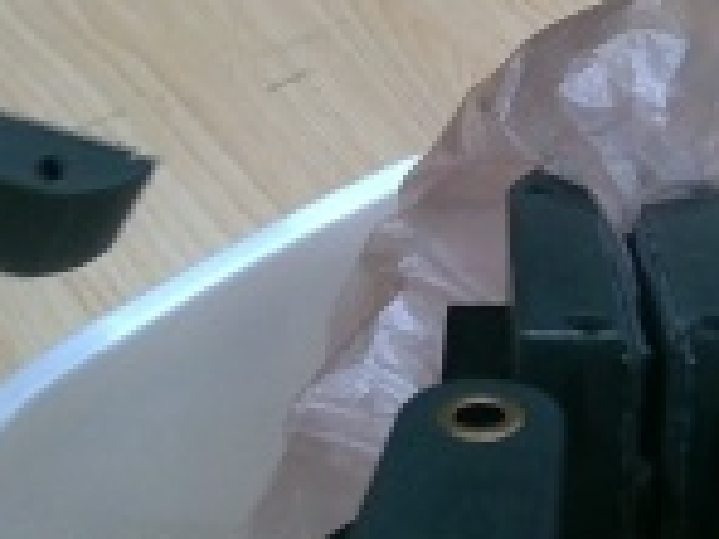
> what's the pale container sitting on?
a light wood-look surface
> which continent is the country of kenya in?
kenya is in africa.
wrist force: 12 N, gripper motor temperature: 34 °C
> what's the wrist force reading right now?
12 N
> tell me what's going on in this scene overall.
dark gripper parts show up at the left and right of the view, over a pale container with a bright rim. a crinkly, see-through pinkish plastic bag is on the right, behind the gripper. the surface around it has a light wood grain, and the whole image is a bit blurry.
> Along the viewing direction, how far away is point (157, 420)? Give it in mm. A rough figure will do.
177
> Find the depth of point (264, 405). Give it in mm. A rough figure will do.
192
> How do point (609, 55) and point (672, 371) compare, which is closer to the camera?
point (672, 371)
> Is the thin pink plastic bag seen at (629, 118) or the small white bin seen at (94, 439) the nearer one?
thin pink plastic bag
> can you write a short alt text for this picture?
a blurry close-up from a robot's camera, with dark gripper parts in front of a pale container and some crinkled plastic.
